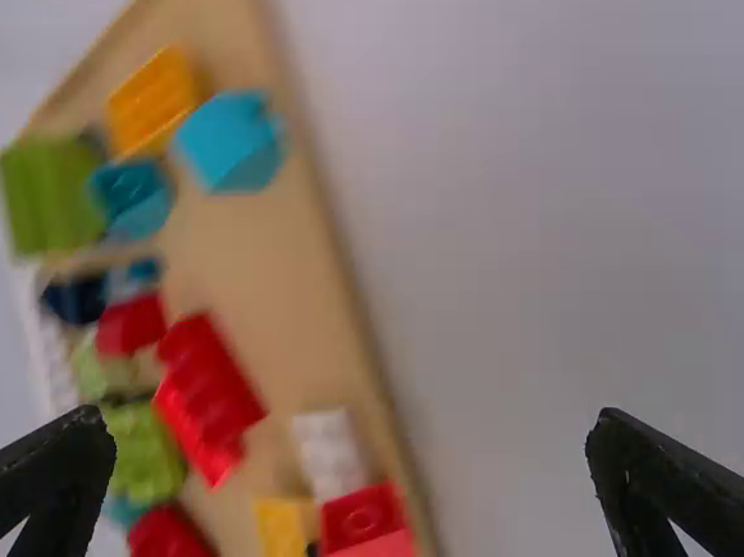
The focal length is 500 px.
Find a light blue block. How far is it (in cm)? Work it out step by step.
Position in the image: (233, 142)
Opposite edges: (175, 150), (276, 134)
Size in pixels = sqrt((276 - 175)^2 + (150 - 134)^2) = 102 px
Physical size: about 4.3 cm
Distance = focal length * physical size / size in pixels = 500 * 4.3 / 102 = 21.1 cm
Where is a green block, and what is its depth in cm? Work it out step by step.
Position in the image: (50, 193)
Opposite edges: (44, 137), (63, 251)
Size in pixels = sqrt((63 - 44)^2 + (251 - 137)^2) = 116 px
Physical size: about 5.9 cm
Distance = focal length * physical size / size in pixels = 500 * 5.9 / 116 = 25.4 cm
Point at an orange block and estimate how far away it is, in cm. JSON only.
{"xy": [153, 99], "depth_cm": 22.5}
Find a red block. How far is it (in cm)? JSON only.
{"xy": [208, 384], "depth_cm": 24.5}
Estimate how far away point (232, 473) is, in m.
0.280
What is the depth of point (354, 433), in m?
0.214
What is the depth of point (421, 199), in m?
0.181
